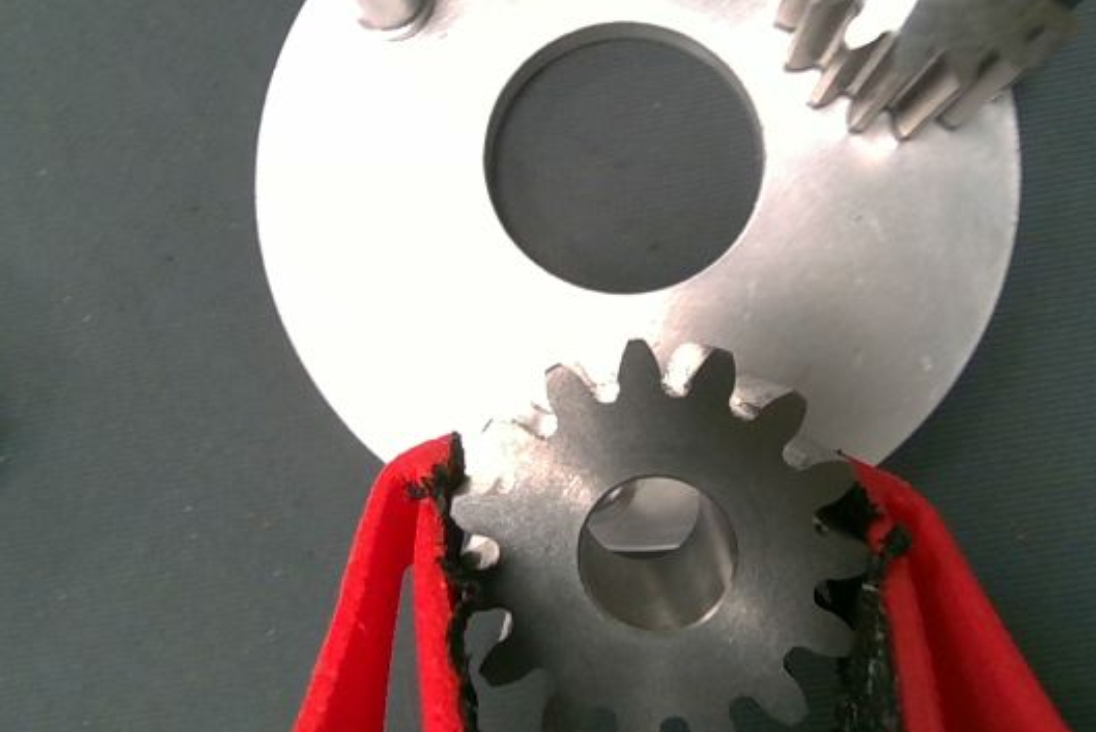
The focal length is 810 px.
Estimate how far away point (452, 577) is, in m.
0.074
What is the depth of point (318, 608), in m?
0.139
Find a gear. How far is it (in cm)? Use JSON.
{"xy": [651, 637], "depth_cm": 7.5}
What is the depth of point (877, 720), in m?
0.068
